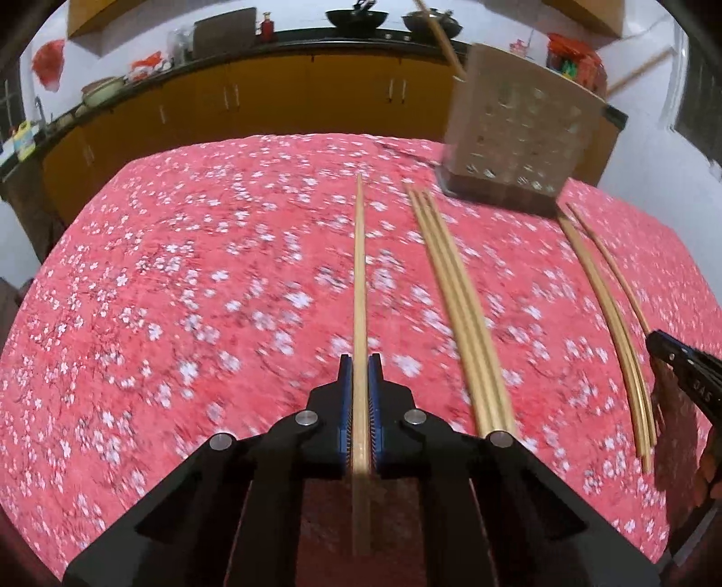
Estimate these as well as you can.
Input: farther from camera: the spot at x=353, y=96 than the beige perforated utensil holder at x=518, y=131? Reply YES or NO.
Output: YES.
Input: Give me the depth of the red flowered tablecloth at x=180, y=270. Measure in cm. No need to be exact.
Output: Roughly 16 cm.
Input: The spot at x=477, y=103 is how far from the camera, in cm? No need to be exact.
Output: Roughly 16 cm.
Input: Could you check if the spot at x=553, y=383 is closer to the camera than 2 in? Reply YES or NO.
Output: NO.
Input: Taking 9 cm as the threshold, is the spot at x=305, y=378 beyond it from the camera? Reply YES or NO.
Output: YES.
